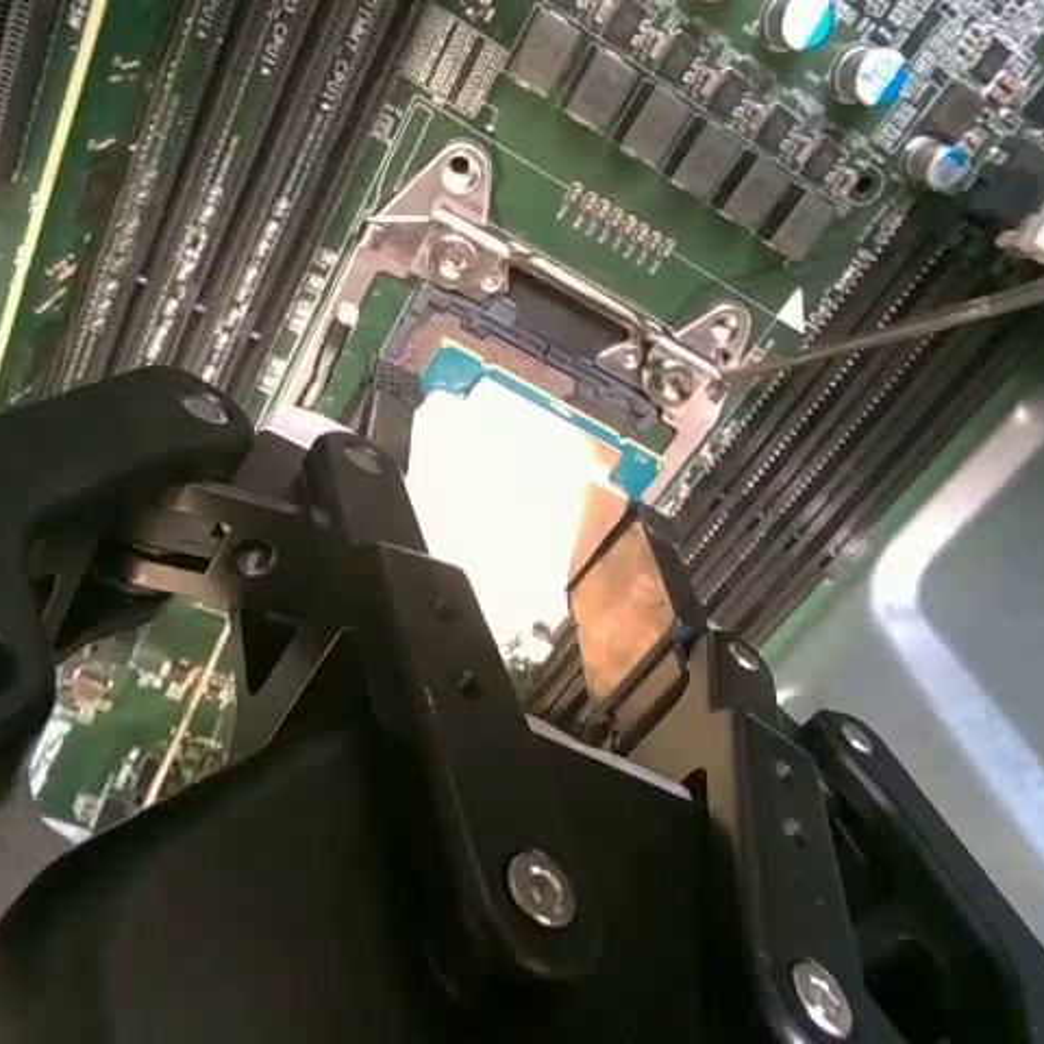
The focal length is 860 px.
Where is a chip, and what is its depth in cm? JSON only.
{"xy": [662, 118], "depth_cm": 13.4}
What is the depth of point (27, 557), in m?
0.07
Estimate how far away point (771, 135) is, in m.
0.14
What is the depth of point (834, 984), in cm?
7.1
